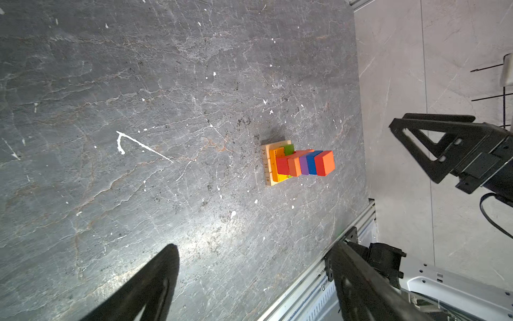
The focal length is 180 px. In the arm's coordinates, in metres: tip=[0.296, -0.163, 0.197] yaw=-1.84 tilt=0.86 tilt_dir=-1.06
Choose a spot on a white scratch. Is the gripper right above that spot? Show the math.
White scratch: at (121, 135)
Where the gripper would land: (164, 204)
Error right in the image ≈ -0.050 m
Error up in the image ≈ 0.080 m
Image right, in the arm's axes = (cos(yaw), sin(yaw)) = (cos(-1.84), sin(-1.84)) = (-0.266, -0.964)
Image up, in the arm's axes = (-sin(yaw), cos(yaw)) = (0.964, -0.266)
Move = error right × image right + error up × image up = -0.050 × (-0.266, -0.964) + 0.080 × (0.964, -0.266) = (0.090, 0.027) m
Goal = tip + move = (0.296, -0.163) + (0.090, 0.027) = (0.386, -0.136) m
Distance to move = √(0.090² + 0.027²) = 0.094 m
Lined up (within 0.02 m)? 0.094 ≥ 0.02, so no
